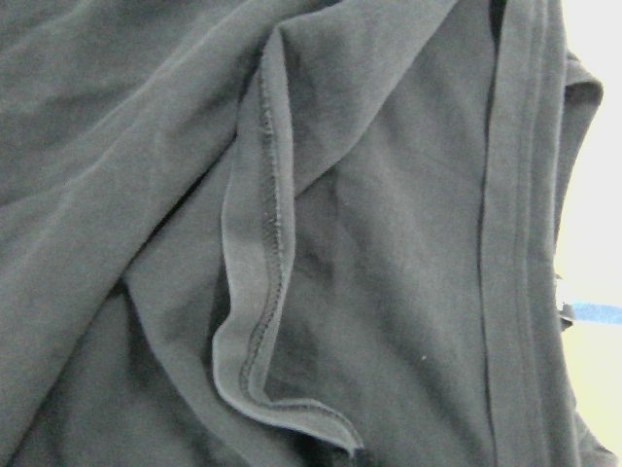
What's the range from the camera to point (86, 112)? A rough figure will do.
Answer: 0.19 m
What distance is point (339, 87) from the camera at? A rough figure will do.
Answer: 0.19 m
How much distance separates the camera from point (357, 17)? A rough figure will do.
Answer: 0.19 m
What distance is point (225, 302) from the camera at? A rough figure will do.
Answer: 0.18 m
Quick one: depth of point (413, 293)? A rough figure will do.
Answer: 0.19 m
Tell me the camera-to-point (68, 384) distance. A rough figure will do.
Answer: 0.18 m
